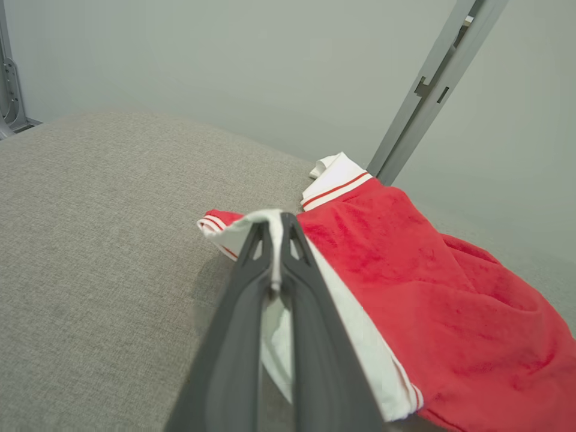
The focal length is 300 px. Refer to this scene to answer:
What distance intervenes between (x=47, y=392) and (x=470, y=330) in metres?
0.29

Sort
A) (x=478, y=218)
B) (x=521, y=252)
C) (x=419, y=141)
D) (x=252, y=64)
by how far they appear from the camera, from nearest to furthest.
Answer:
(x=521, y=252), (x=252, y=64), (x=419, y=141), (x=478, y=218)

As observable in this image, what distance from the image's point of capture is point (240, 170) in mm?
353

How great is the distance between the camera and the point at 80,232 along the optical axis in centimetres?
22.0

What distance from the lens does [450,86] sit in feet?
2.01

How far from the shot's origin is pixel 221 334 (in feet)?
0.20

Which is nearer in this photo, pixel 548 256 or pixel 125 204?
pixel 125 204

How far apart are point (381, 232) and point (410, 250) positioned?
0.03 metres

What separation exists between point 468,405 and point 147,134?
0.42 m

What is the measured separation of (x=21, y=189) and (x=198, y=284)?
0.19 meters

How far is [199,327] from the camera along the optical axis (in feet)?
0.65

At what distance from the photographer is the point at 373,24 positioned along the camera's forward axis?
1.851 feet

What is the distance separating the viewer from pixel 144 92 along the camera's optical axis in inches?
27.49

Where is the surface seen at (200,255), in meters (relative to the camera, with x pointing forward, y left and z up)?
(0.239, 0.073, -0.033)

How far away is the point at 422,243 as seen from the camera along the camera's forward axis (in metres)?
0.29

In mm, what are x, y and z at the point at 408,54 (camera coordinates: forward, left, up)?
(588, -242, 325)

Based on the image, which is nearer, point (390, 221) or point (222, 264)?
point (222, 264)

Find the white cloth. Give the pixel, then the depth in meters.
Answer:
(276, 264), 0.083 meters
